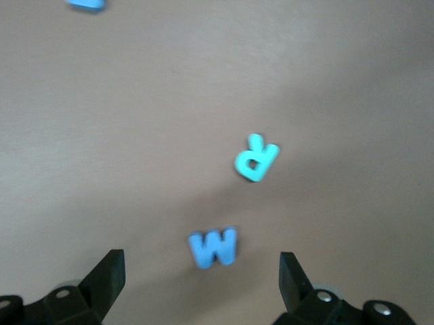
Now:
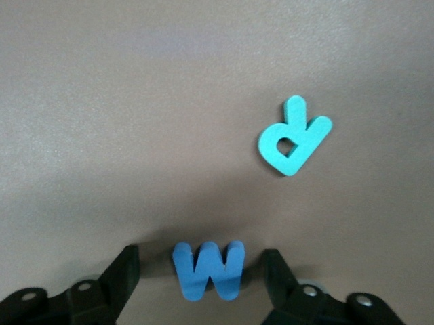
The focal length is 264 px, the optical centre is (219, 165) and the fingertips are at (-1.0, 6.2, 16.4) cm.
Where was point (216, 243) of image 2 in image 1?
[216, 229]
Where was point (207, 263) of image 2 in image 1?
[212, 242]
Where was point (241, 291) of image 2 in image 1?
[235, 258]
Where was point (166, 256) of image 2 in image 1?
[183, 241]
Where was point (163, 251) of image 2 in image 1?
[181, 237]
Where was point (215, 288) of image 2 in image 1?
[218, 259]
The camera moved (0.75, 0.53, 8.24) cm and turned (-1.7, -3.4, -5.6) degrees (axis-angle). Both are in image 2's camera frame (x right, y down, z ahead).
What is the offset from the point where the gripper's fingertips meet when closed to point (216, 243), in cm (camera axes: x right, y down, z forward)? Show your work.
Match in image 1: (216, 229)
Lens distortion: small
Without the rotation = (216, 229) rotated by (1.7, 3.4, 5.6) degrees = (226, 221)
Disparity in y = 221 − 243 = -22 px
Pixels from centre = 221 − 165 = 56 px
Depth = (focal length × move down − pixels from centre × move ahead) ÷ disparity = (264 × 0.53 − 56 × 8.24) ÷ (-22) = (139.92 − 461.44) ÷ (-22) = -321.52 ÷ (-22) = 14.6 cm
Right of the camera = (x − centre x) × depth ÷ focal length = (216 − 219) × 14.6 ÷ 264 = -0.2 cm
Down from the camera = (y − centre y) × depth ÷ focal length = (243 − 165) × 14.6 ÷ 264 = 4.3 cm
From the fingertips = (right, down, depth) − fingertips = (-0.2, 4.3, 14.6) − (-1.0, 6.2, 16.4) = (0.8, -1.9, -1.8) cm
Is that point where the fingertips would close? no
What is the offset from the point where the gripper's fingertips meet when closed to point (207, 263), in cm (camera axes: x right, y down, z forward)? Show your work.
Match in image 1: (212, 242)
Lens distortion: small
Without the rotation = (212, 242) rotated by (1.7, 3.4, 5.6) degrees = (221, 233)
Disparity in y = 233 − 263 = -30 px
Pixels from centre = 233 − 165 = 68 px
Depth = (focal length × move down − pixels from centre × move ahead) ÷ disparity = (264 × 0.53 − 68 × 8.24) ÷ (-30) = (139.92 − 560.32) ÷ (-30) = -420.4 ÷ (-30) = 14.0 cm
Right of the camera = (x − centre x) × depth ÷ focal length = (207 − 219) × 14.0 ÷ 264 = -0.6 cm
Down from the camera = (y − centre y) × depth ÷ focal length = (263 − 165) × 14.0 ÷ 264 = 5.2 cm
From the fingertips = (right, down, depth) − fingertips = (-0.6, 5.2, 14.0) − (-1.0, 6.2, 16.4) = (0.4, -1.0, -2.4) cm
Is that point where the fingertips would close? maybe
